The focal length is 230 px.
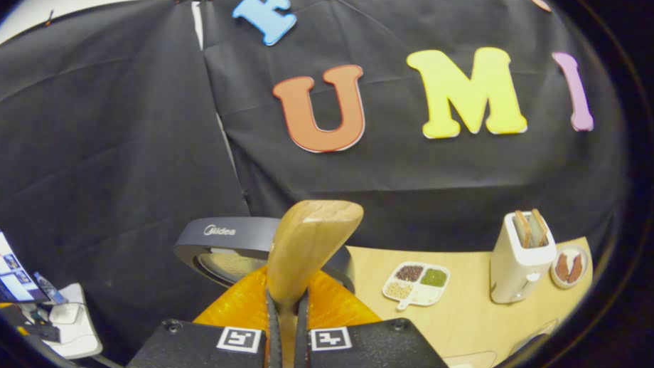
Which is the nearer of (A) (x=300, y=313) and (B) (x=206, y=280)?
(A) (x=300, y=313)

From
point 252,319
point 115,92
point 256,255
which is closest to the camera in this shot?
point 252,319

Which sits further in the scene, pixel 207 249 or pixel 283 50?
pixel 283 50

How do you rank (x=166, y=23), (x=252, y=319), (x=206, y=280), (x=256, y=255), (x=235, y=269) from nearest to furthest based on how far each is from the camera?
(x=252, y=319), (x=256, y=255), (x=235, y=269), (x=166, y=23), (x=206, y=280)

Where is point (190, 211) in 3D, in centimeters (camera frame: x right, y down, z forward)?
(-53.5, 12.9, 79.2)

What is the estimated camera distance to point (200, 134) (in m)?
0.72

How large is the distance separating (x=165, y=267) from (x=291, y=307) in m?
1.09

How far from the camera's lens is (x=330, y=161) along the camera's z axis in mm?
772

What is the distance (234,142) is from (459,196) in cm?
86.4

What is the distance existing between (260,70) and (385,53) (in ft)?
1.49

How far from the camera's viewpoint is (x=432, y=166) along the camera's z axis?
2.190 ft

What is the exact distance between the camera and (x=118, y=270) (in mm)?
596

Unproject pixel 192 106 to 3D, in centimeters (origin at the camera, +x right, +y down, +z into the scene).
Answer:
(-46.8, -31.6, 66.9)

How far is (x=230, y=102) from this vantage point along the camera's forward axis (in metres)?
0.78

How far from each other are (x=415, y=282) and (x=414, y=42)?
79.0 centimetres

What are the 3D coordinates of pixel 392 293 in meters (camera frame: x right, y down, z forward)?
(0.182, 0.315, 0.511)

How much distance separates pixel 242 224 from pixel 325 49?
0.70 metres

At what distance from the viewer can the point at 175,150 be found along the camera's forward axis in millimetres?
704

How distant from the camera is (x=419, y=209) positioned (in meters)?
0.72

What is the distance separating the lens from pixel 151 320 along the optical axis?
25.71 inches

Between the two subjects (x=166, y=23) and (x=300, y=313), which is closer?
(x=300, y=313)

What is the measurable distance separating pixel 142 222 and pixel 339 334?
3.513ft

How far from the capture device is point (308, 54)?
2.155 ft
